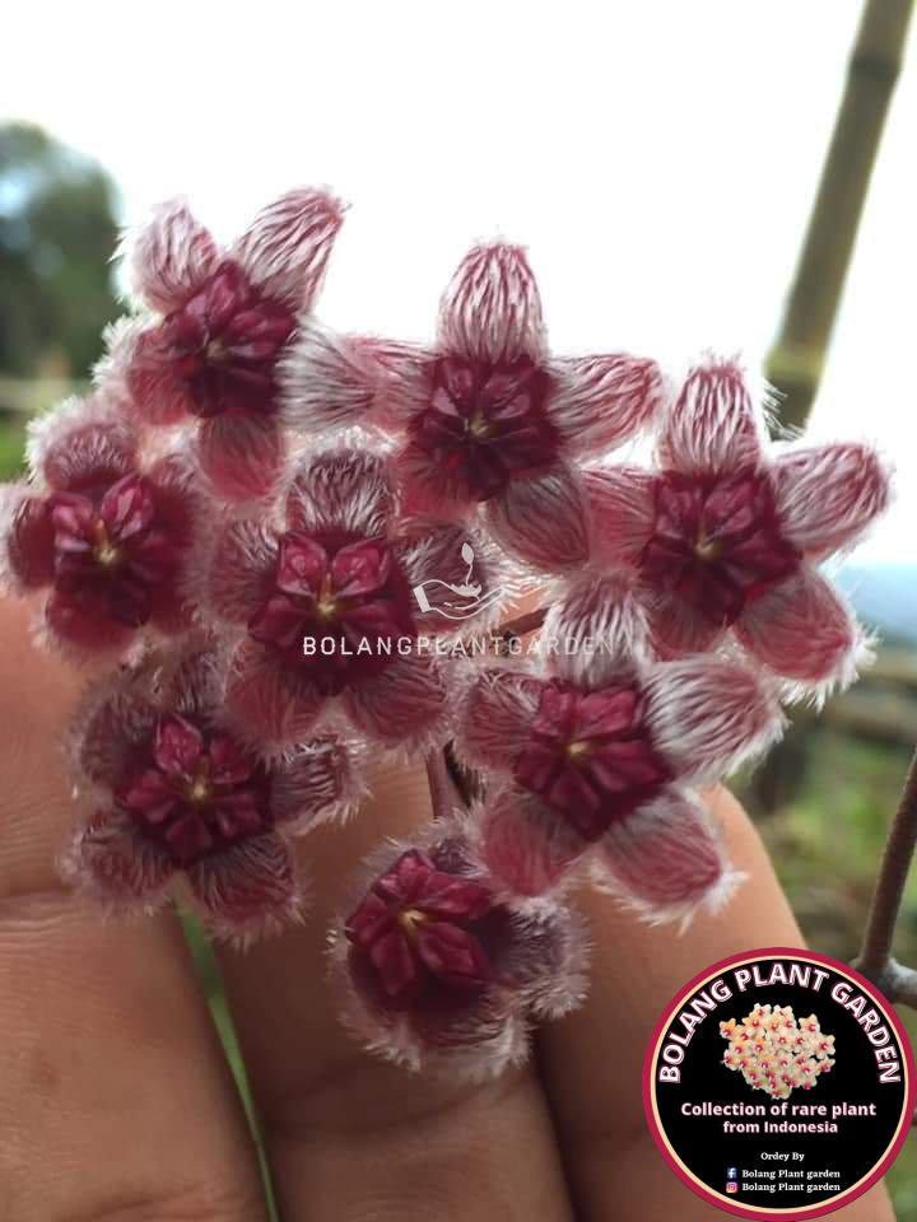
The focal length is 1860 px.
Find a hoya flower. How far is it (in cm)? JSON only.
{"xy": [485, 409], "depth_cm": 9.2}
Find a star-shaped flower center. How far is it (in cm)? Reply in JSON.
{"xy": [716, 542], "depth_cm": 9.1}
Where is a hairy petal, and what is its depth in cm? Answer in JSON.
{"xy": [666, 861], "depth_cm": 9.0}
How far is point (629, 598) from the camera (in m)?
0.09
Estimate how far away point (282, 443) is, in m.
0.10
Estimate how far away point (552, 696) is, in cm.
9.0
